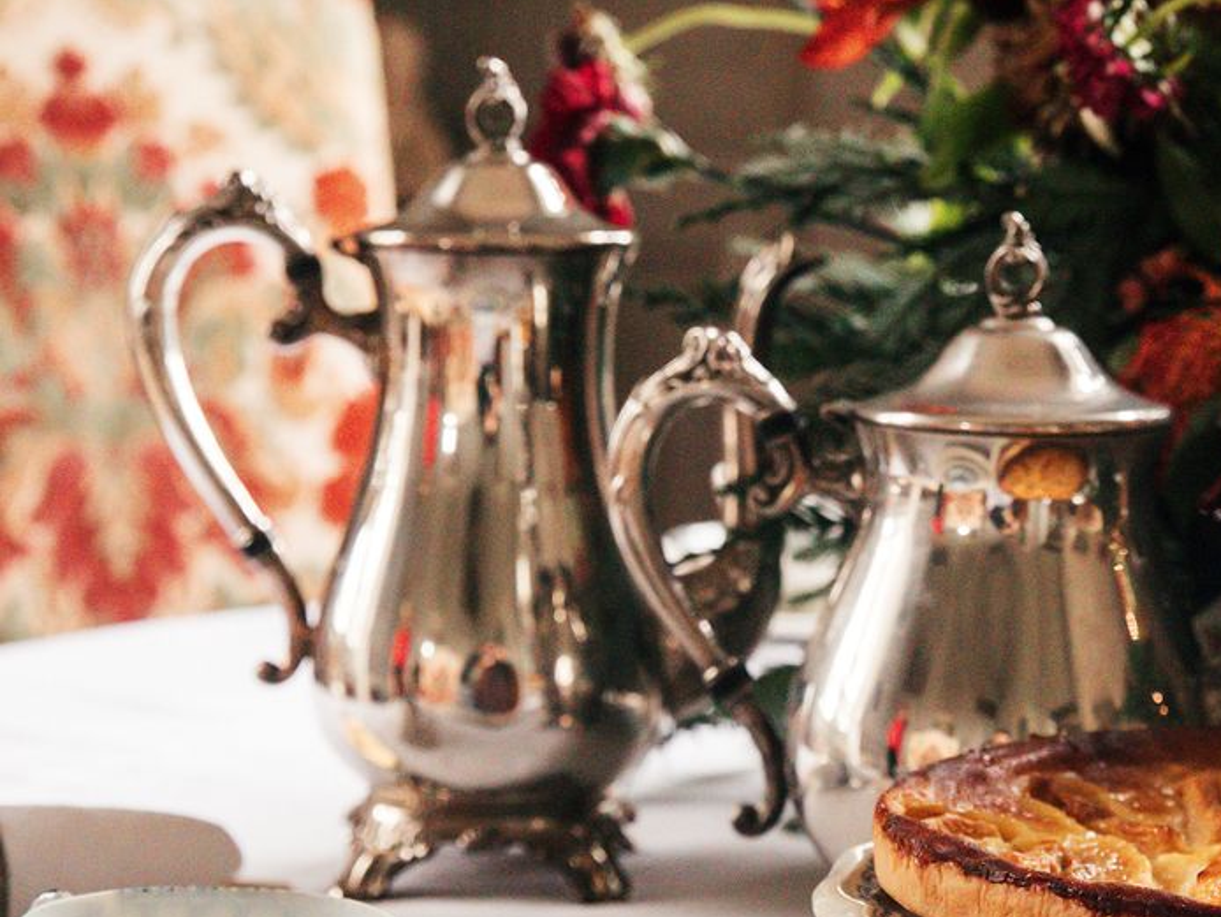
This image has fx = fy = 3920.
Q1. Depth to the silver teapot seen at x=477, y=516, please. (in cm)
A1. The silver teapot seen at x=477, y=516 sits about 136.6 centimetres away.

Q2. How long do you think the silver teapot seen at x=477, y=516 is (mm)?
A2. 294 millimetres end to end.

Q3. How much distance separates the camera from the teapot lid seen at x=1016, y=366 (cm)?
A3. The teapot lid seen at x=1016, y=366 sits about 124.4 centimetres away.

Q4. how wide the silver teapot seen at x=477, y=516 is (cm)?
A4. roughly 17.7 centimetres

